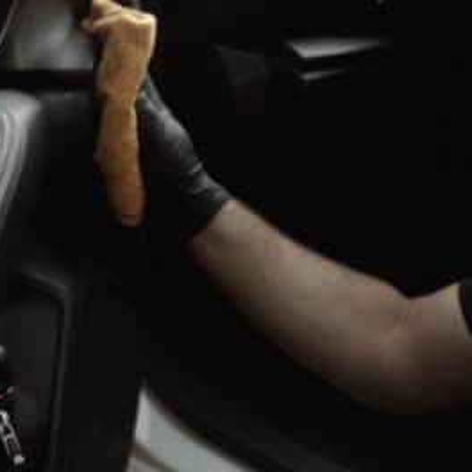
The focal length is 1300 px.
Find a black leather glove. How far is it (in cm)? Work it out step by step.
Location: (174, 172)
Opposite edges: (145, 81), (193, 235)
Span in the image = √((193 - 145)² + (235 - 81)²) = 161 px
Physical span ≈ 14.7 cm
Depth = focal length × physical span / span in the image = 1300 × 14.7 / 161 = 118.7 cm
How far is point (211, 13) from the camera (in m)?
1.26
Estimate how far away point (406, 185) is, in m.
1.30
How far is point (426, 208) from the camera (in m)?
1.29
